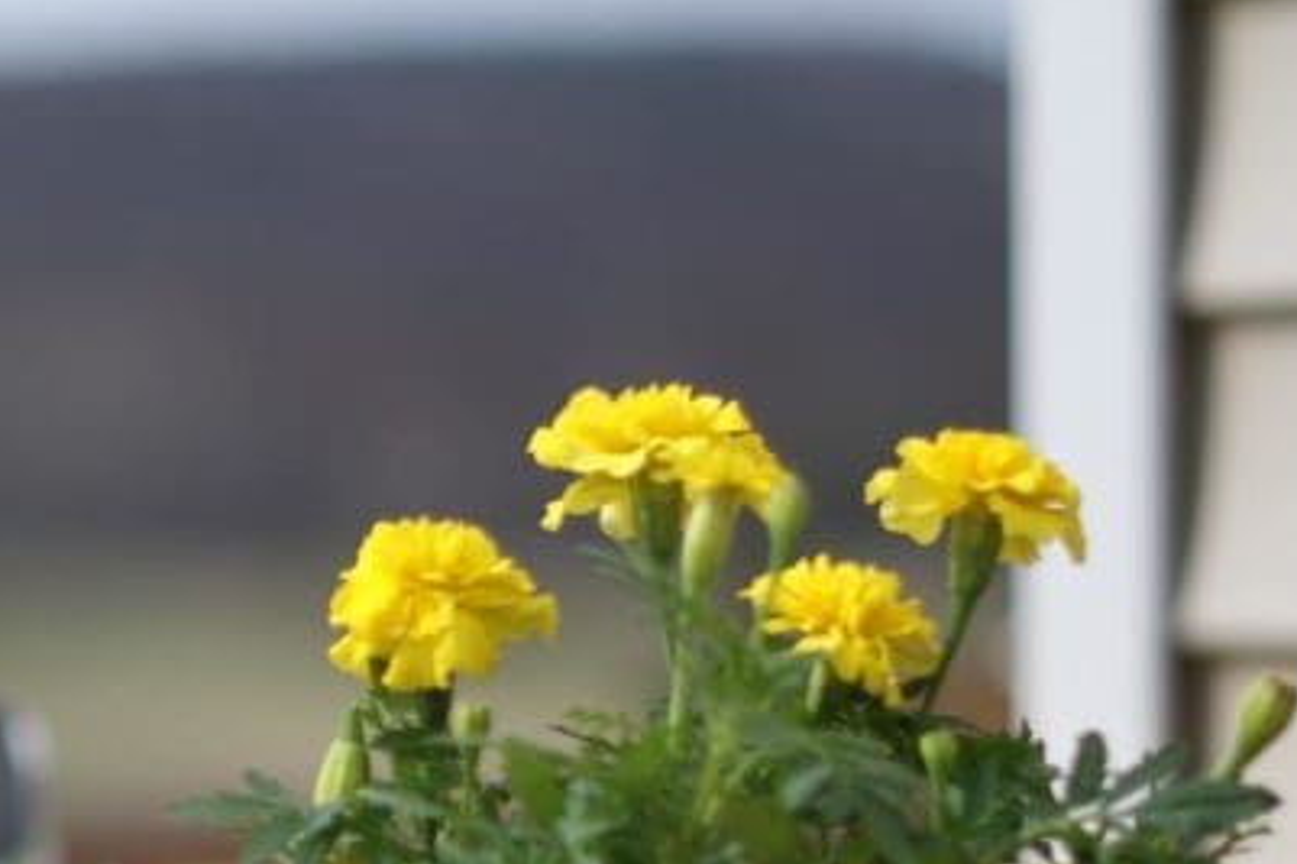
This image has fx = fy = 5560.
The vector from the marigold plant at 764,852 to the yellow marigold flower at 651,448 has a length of 10.5 cm.
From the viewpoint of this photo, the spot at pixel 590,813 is 102.9 cm away.
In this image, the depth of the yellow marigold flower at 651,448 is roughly 108.1 cm.
